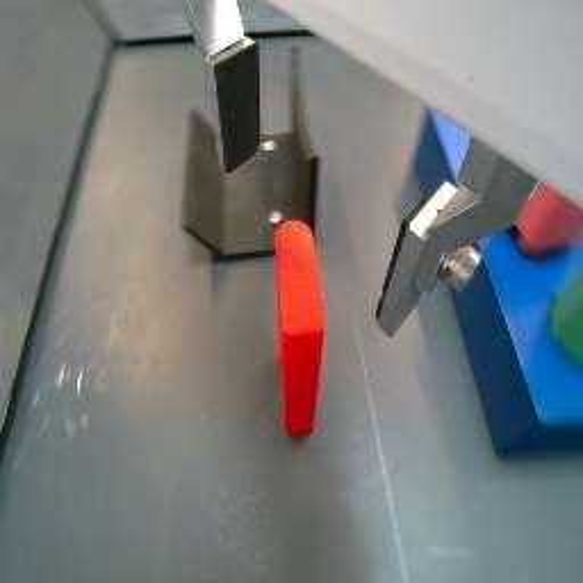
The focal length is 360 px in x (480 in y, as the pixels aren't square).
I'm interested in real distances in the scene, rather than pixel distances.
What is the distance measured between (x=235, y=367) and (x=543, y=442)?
20.1 cm

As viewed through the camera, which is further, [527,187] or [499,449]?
[499,449]

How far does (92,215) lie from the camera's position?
1.095 ft

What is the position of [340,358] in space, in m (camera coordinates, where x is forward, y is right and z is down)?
(0.266, 0.041, 0.036)

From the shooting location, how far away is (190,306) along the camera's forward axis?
0.29 meters

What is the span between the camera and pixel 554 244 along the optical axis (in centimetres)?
23.1

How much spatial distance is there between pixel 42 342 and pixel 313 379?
0.722ft

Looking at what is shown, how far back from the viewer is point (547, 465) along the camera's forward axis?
0.23m

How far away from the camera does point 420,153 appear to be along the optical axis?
34.7 cm

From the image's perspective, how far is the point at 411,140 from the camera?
380 mm

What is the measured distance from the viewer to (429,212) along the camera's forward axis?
0.11m

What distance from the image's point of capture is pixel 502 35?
57mm

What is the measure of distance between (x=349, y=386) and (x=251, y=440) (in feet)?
0.24

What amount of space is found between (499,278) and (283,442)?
0.542 feet

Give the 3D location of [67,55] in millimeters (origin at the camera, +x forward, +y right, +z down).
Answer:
(402, -248, -203)

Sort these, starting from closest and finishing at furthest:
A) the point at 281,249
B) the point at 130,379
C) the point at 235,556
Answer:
the point at 281,249 < the point at 235,556 < the point at 130,379

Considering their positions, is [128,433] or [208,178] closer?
[128,433]

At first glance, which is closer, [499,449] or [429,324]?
[499,449]

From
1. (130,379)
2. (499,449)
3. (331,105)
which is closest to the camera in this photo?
(499,449)

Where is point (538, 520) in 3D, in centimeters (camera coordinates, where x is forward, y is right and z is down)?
(21.6, 15.5, 10.4)

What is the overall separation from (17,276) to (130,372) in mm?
109

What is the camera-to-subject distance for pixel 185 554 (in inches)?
8.23

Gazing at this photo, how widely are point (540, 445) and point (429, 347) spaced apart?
0.266ft
